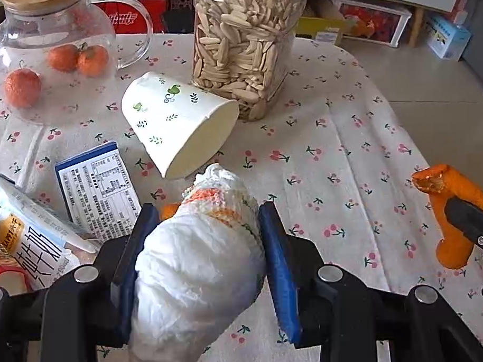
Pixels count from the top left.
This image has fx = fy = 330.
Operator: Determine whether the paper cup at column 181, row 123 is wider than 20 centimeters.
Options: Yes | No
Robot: No
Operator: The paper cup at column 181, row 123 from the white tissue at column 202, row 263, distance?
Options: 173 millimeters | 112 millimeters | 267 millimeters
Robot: 173 millimeters
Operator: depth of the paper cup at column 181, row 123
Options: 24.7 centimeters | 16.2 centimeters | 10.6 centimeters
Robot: 24.7 centimeters
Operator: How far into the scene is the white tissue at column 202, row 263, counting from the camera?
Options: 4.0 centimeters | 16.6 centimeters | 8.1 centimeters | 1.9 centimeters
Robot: 8.1 centimeters
